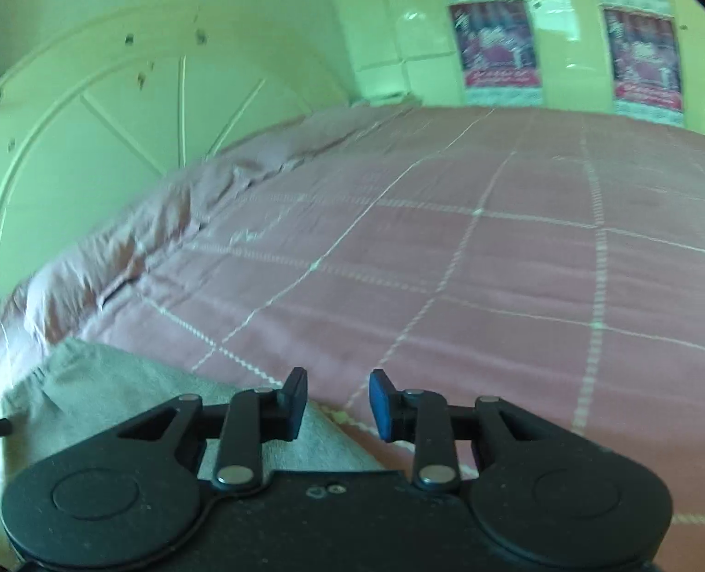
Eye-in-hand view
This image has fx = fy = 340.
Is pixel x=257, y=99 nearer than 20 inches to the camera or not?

no

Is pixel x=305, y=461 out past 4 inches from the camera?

yes

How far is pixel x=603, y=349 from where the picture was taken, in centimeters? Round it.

Around 21 centimeters.

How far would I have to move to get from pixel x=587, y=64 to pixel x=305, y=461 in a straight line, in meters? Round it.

Looks like 1.77 meters.

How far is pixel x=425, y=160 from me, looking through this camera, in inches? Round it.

It's roughly 24 inches from the lens.

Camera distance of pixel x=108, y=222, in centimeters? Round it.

I'd estimate 64 centimeters.

